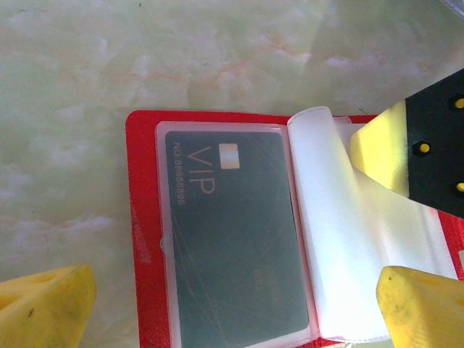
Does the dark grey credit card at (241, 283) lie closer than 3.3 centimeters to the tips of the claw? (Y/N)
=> Y
